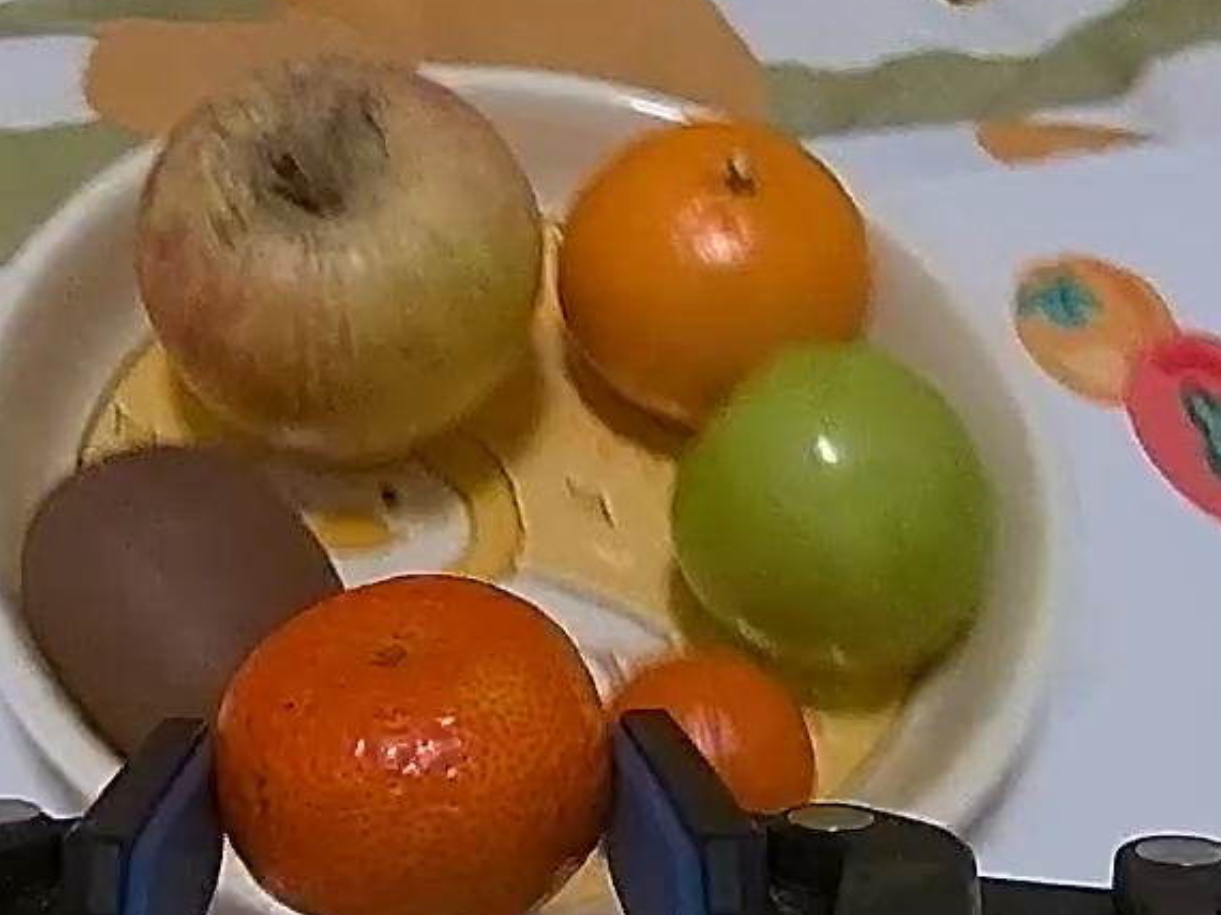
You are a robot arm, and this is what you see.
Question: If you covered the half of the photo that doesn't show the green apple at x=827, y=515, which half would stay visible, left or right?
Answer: right

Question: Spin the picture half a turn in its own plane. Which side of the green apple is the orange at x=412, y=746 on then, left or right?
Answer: right

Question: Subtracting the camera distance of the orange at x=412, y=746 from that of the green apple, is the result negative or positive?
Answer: positive

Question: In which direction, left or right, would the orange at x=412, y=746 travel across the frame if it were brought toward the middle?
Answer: right

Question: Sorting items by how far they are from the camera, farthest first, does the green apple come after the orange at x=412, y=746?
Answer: no

